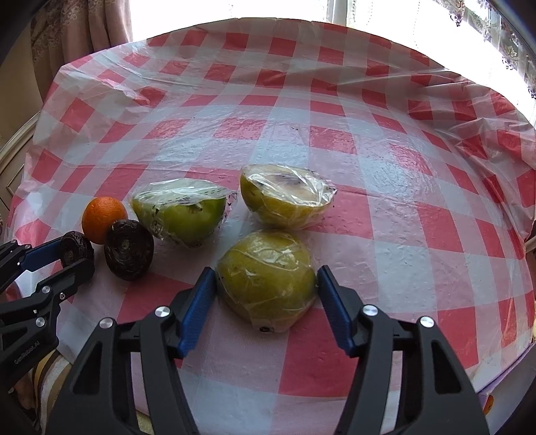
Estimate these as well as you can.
- Of the two objects the plastic-wrapped green-yellow fruit near (267, 274) and the dark round fruit near (129, 245), which is shorter lengthwise in real life?
- The dark round fruit.
- In the photo, does the plastic-wrapped green-yellow fruit near (267, 274) lie right or left of the dark round fruit near (129, 245)?
- Right.
- Keeping the orange near (103, 210) where it is, which way must the plastic-wrapped green-yellow fruit near (267, 274) be moved to reach it, right or left?
- Left.
- Express, in the camera's frame, the shift needed to bring the cut pale fruit near (183, 210) to the location of the plastic-wrapped green-yellow fruit near (267, 274): left/right, up/down, forward/back.
- 4.5 centimeters to the right, then 3.2 centimeters down, then 0.4 centimeters back.
